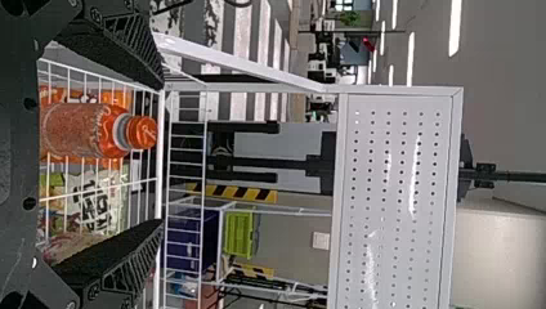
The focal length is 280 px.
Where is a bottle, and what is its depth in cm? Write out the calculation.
Pixel: (88, 130)
Edges: (98, 103), (98, 157)
Size in pixels = 157 - 103 = 54 px
Actual size ~ 5.9 cm
Depth = focal length * actual size / size in pixels = 280 * 5.9 / 54 = 30.6 cm
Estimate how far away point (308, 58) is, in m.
8.54
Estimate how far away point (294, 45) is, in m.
6.31
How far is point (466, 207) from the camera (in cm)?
194.3
